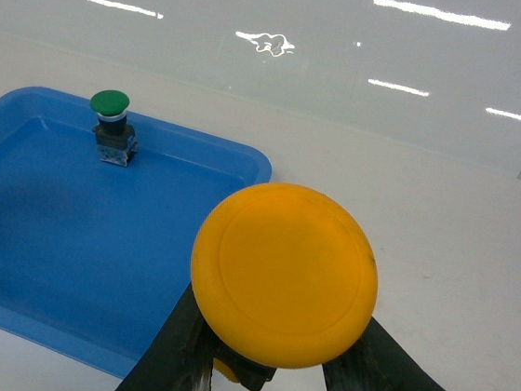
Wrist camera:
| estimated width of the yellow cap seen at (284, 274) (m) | 0.036 |
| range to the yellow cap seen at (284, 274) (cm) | 7.0 |
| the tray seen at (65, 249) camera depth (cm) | 33.6 |
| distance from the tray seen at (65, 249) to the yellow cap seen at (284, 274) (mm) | 311 |
